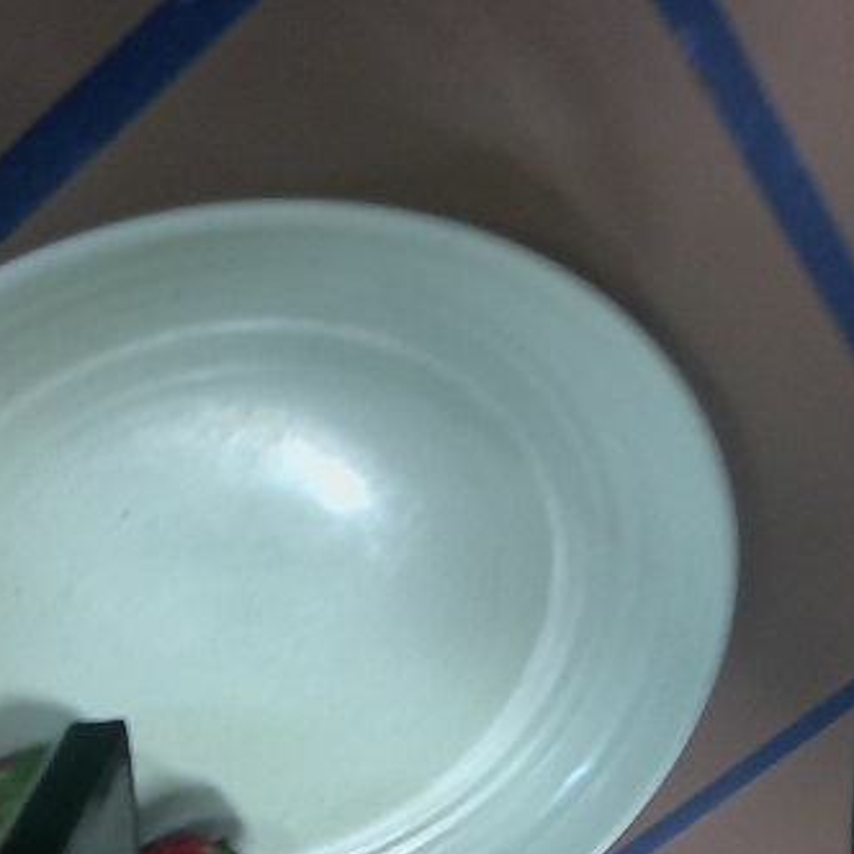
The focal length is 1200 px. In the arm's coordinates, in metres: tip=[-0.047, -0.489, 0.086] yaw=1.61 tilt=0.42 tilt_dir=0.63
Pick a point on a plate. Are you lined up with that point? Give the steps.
Plate: at (325, 492)
Spot straight below the gripper: (367, 437)
Error right in the picture: about -0.008 m
Error up in the picture: about -0.012 m
Picture right, in the arm's axes = (cos(yaw), sin(yaw)) = (cos(1.61), sin(1.61)) = (-0.039, 0.999)
Picture up, in the arm's axes = (-sin(yaw), cos(yaw)) = (-0.999, -0.039)
Move = error right * picture right + error up * picture up = -0.008 * (-0.039, 0.999) + (-0.012) * (-0.999, -0.039) = (0.012, -0.008) m
Goal = tip + move = (-0.047, -0.489) + (0.012, -0.008) = (-0.035, -0.497) m
Distance to move = sqrt(0.012^2 + (-0.008)^2) = 0.014 m
Lined up (within 0.02 m)? 0.014 < 0.02, so yes
